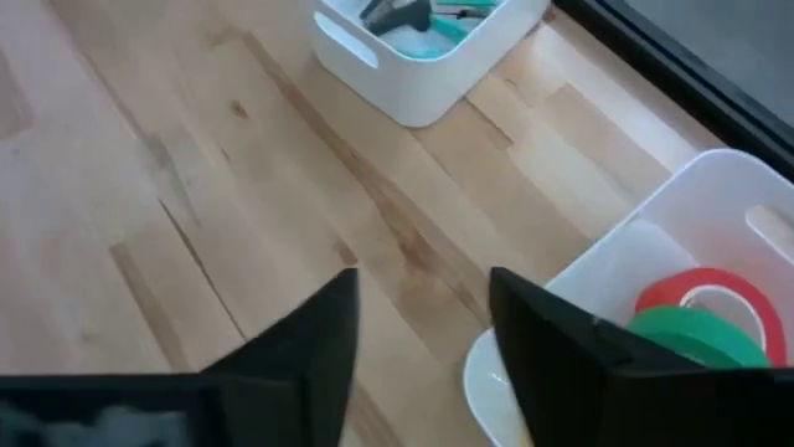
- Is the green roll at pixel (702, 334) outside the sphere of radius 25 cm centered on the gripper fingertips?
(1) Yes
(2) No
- 2
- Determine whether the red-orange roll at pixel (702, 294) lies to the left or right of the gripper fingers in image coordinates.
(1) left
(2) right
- 2
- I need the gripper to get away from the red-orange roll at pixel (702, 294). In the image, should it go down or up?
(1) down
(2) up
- 2
